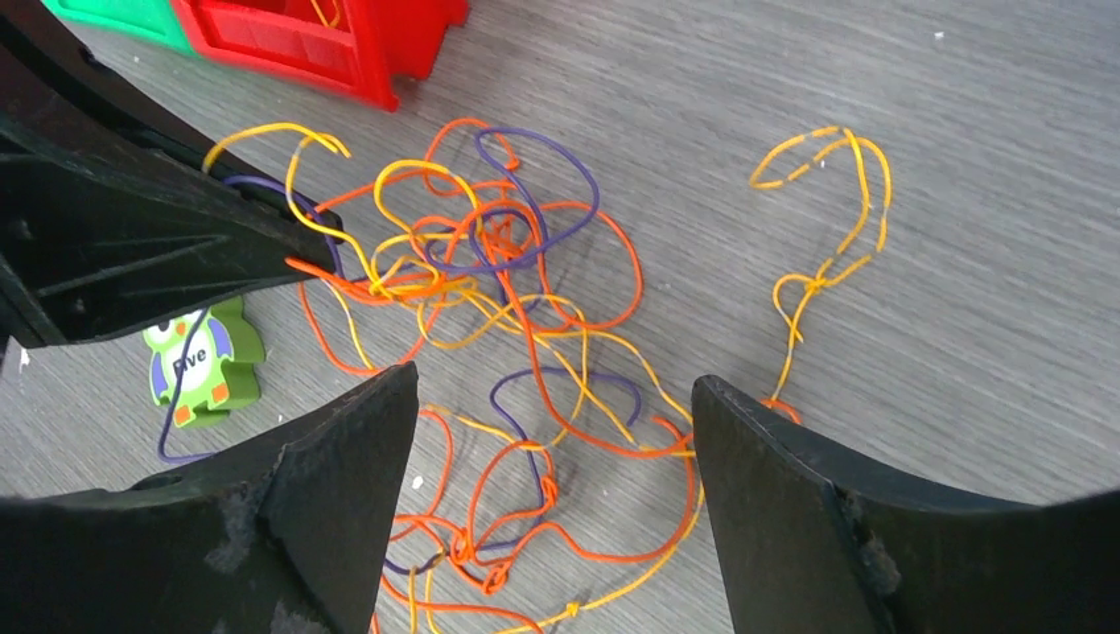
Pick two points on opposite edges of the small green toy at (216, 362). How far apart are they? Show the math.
Actual size ≈ 5.8 cm
Edges: (150, 386), (262, 347)
Size in pixels = √((262 − 150)² + (386 − 347)²) = 119 px
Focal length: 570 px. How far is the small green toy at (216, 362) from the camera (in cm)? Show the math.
Distance from the camera = focal length × actual size / size in pixels = 570 × 5.8 / 119 = 27.8 cm
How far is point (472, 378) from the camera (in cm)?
24.1
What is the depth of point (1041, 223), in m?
0.182
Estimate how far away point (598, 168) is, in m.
0.233
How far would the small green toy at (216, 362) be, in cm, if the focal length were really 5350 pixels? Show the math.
Distance from the camera = focal length × actual size / size in pixels = 5350 × 5.8 / 119 = 260.8 cm
